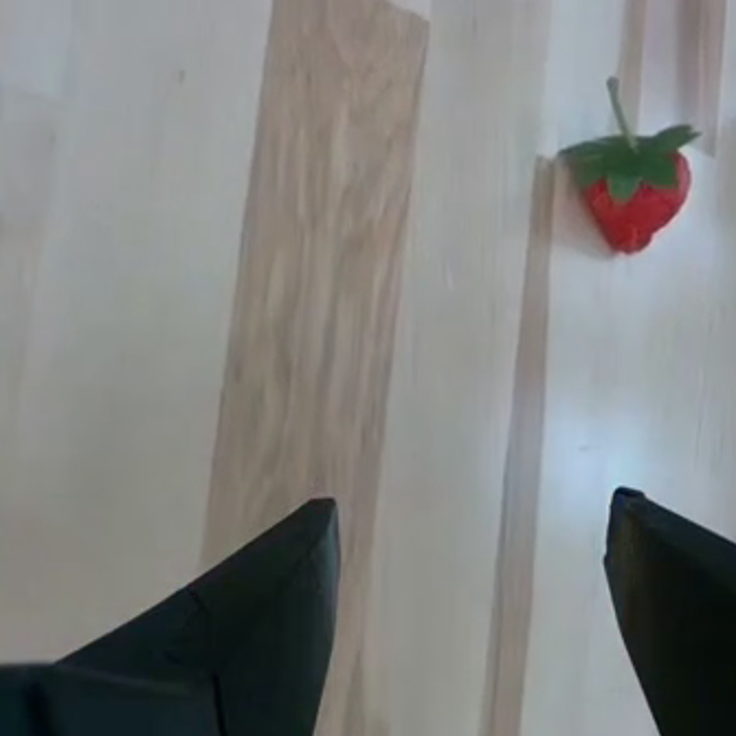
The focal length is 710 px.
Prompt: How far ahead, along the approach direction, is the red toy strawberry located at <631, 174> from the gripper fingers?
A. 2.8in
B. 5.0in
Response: B

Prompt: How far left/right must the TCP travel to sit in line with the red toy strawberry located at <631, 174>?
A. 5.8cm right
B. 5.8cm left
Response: A

